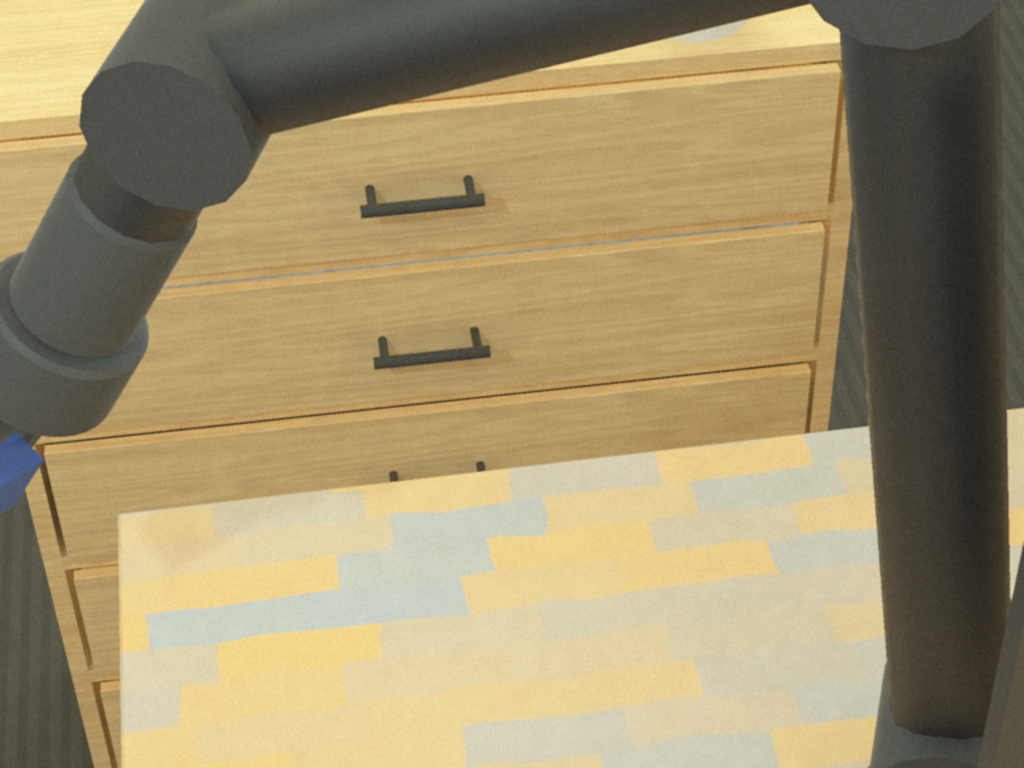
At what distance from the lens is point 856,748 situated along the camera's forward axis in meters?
1.159

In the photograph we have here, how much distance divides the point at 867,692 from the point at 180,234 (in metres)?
0.483

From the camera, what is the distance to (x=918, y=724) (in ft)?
3.264

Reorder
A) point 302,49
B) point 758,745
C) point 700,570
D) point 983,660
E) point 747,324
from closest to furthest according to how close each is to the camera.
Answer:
point 302,49, point 983,660, point 758,745, point 700,570, point 747,324

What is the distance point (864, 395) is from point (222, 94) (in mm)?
1890

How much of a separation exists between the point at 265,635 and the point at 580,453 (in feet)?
2.624

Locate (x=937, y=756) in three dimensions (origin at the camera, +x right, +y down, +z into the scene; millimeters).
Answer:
(195, 171, 985)

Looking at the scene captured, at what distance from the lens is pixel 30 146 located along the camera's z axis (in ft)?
5.535

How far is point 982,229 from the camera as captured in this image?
0.809 metres

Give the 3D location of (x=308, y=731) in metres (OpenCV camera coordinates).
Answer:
(-0.111, 0.190, 1.175)

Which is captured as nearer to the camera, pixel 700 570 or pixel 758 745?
pixel 758 745

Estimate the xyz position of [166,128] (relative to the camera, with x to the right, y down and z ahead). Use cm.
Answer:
(-14.0, -10.3, 87.1)

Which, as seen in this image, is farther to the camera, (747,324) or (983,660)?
(747,324)

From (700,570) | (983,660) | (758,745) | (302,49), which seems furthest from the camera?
(700,570)

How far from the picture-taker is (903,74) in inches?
29.85

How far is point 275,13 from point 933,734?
445mm

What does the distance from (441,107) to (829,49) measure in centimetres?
31.8

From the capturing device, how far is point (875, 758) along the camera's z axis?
1.018 metres

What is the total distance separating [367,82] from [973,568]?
0.332 meters

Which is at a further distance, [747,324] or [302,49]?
[747,324]

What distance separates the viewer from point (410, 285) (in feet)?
6.009

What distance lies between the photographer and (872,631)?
4.000ft

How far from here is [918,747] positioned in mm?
994
